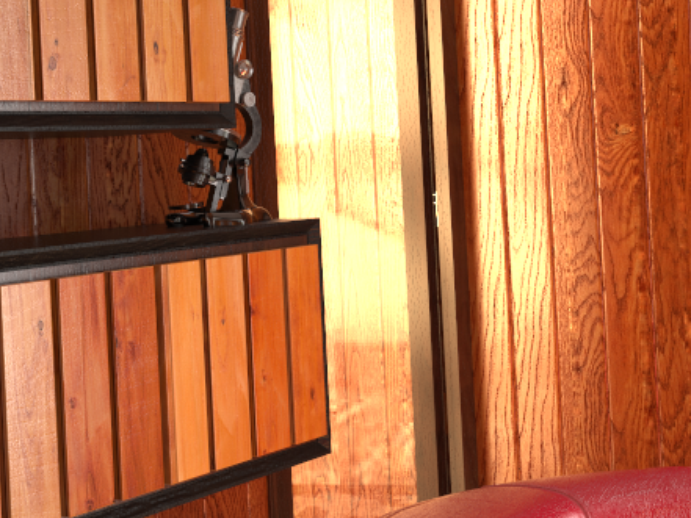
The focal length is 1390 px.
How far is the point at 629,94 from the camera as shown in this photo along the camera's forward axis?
2.96 metres

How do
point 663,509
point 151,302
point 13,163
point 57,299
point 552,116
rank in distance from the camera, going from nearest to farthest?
point 663,509 < point 57,299 < point 151,302 < point 13,163 < point 552,116

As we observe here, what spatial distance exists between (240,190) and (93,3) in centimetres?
49

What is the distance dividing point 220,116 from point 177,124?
0.10 metres

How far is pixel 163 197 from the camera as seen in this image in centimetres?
244

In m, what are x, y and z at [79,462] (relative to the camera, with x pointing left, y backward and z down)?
(0.35, -1.87, 0.26)

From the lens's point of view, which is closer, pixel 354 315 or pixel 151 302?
pixel 151 302

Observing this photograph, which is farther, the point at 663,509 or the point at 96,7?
the point at 96,7

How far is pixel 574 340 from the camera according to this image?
310 centimetres

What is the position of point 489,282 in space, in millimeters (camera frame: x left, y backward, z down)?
(-333, -3211, 54)

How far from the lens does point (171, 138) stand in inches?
96.7

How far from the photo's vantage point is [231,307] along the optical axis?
82.8 inches

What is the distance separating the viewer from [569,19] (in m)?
3.03

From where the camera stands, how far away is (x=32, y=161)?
220cm

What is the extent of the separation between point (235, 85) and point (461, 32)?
1052 millimetres

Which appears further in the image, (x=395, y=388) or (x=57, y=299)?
(x=395, y=388)

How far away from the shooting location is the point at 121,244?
1.95 m

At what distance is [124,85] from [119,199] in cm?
46

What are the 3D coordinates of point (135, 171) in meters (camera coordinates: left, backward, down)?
(0.36, -2.39, -0.15)

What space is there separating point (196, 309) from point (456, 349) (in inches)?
49.8

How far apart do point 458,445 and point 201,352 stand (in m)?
1.30

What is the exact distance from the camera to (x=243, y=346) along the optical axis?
2.13 meters

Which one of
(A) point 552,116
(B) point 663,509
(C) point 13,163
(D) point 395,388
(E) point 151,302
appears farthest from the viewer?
(D) point 395,388
